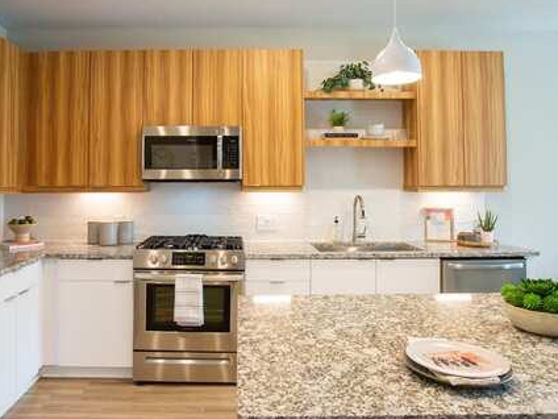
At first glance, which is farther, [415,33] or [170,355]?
[415,33]

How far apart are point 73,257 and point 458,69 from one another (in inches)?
123

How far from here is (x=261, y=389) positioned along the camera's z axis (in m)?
1.00

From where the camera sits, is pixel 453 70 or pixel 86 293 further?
pixel 453 70

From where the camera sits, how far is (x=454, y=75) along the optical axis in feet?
11.9

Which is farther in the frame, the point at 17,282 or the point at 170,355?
the point at 170,355

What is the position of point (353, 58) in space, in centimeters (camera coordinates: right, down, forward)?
(59, -122, 387)

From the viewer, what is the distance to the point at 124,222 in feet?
11.7

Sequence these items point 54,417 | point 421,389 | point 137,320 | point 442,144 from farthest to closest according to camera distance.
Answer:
point 442,144, point 137,320, point 54,417, point 421,389

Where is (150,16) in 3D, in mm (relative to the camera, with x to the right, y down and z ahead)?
(-976, -1457, 3471)

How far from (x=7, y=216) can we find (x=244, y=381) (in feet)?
10.9

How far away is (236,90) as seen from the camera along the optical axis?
3455 mm

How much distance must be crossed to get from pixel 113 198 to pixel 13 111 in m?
0.96

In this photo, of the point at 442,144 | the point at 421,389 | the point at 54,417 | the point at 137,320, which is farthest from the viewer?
the point at 442,144

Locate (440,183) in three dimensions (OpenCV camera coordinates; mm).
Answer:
(1205, -189, 3633)

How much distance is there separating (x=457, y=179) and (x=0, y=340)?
3259 mm

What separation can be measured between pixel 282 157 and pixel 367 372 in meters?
2.49

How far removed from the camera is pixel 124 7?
10.8ft

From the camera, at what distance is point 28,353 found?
9.12 ft

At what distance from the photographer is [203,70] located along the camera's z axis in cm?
343

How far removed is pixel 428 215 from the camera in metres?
3.91

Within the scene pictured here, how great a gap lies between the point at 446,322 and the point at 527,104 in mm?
3078

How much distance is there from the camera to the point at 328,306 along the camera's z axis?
6.00 feet
